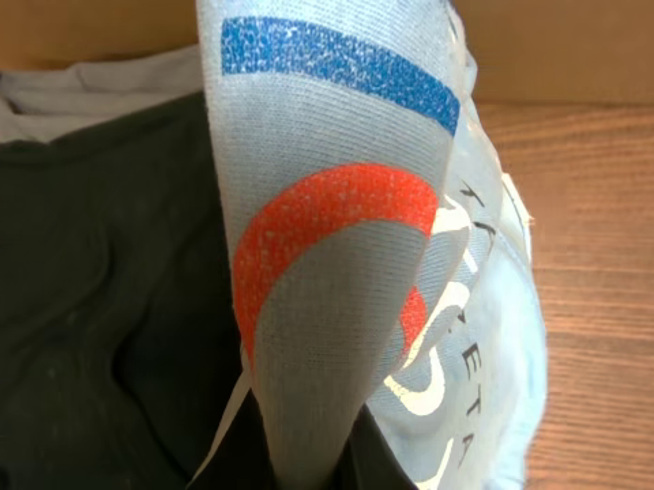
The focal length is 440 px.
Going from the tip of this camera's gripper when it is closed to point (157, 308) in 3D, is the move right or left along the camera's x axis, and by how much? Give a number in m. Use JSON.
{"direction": "left", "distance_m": 0.077}

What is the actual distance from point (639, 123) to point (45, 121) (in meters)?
0.389

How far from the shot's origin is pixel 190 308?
8.25 inches

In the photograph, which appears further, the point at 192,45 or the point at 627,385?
the point at 627,385

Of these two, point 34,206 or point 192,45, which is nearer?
point 34,206

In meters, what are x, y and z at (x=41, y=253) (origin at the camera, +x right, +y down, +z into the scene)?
(-0.145, 0.005, 0.217)

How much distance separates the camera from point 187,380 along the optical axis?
0.207 m

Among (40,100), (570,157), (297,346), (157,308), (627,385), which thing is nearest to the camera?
(297,346)

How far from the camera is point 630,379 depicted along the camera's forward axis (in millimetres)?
284

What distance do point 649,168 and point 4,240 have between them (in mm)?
403

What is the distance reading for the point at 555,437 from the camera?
28.0 cm

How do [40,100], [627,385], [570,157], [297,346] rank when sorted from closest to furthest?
[297,346]
[40,100]
[627,385]
[570,157]

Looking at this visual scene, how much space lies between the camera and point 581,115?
324mm

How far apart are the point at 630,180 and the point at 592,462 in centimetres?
18.7

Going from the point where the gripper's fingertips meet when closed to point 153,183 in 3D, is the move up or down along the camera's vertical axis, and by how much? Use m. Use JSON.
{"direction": "up", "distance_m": 0.064}

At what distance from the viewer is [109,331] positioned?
0.210m

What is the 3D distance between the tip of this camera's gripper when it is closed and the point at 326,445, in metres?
0.030

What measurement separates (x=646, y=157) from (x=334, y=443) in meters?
0.343

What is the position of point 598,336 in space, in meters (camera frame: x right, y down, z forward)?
(0.175, 0.059, 0.291)

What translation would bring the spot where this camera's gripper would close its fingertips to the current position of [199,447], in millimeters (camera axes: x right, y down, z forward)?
(-54, 60, 107)

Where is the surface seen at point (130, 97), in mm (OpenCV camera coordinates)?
(-116, -87, 255)

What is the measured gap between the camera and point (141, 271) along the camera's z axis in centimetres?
20.9

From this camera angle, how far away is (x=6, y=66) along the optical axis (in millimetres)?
311

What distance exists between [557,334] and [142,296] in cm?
25.5

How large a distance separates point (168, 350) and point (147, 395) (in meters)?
0.023

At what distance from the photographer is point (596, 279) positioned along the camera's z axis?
0.299 meters

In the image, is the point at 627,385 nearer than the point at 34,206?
No
